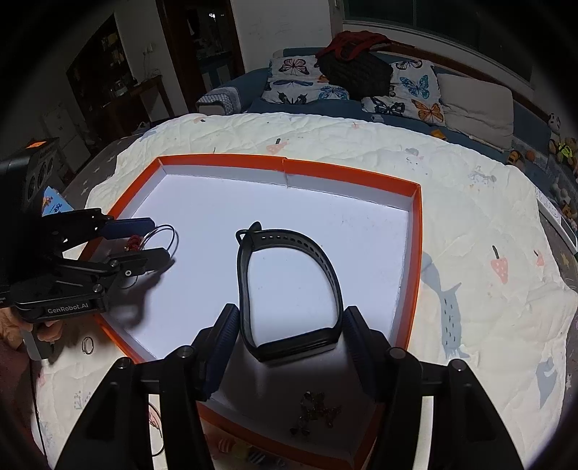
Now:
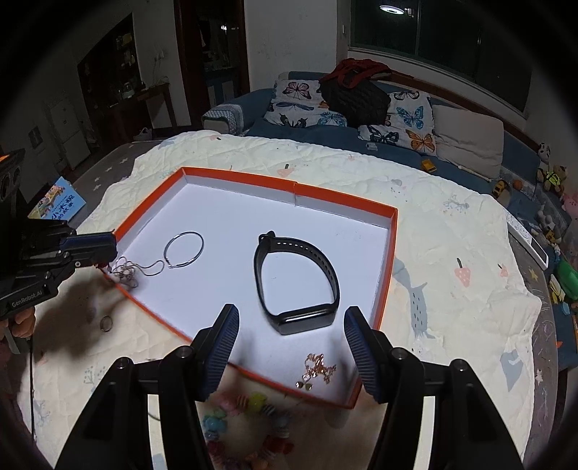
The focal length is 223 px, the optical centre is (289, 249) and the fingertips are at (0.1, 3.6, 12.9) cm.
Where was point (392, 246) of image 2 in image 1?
[416, 234]
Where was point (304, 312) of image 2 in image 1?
[298, 340]
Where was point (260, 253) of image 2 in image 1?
[244, 252]
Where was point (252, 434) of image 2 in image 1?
out of view
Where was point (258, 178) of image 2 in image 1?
[242, 158]
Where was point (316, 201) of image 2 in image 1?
[314, 179]
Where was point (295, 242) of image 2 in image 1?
[285, 234]
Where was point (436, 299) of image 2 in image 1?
[471, 305]
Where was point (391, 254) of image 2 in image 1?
[417, 246]
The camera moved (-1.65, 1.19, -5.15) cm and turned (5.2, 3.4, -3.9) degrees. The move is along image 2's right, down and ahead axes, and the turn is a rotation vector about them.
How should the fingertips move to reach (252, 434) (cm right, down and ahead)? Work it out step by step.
Same point in image 1: out of view, so can't triangulate
Depth ≈ 11.0 cm
Right of the camera ≈ -2.5 cm
Down from the camera ≈ 12.4 cm
Offset = (right, down, depth) - fingertips = (-2.5, 12.4, 11.0) - (0.1, 3.6, 12.9) = (-2.6, 8.8, -1.9) cm
Between the fingers? no
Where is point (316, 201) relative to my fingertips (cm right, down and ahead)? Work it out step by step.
Same point in image 1: (314, 179)
Lens distortion: small
Corrected for the turn = (314, 179) rotated by (-5.2, -3.4, 3.9) degrees = (304, 202)
Shift in x = 304 - 316 = -12 px
Pixels from centre = 304 - 289 = 15 px
Depth = (focal length × move right - pixels from centre × move ahead) / shift = (223 × (-1.65) - 15 × (-5.15)) / (-12) = (-367.95 - (-77.25)) / (-12) = -290.7 / (-12) = 24.2 cm
Right of the camera ≈ 3.1 cm
Down from the camera ≈ -5.4 cm
Offset = (right, down, depth) - fingertips = (3.1, -5.4, 24.2) - (0.1, 3.6, 12.9) = (3.0, -9.0, 11.3) cm
Between the fingers? no
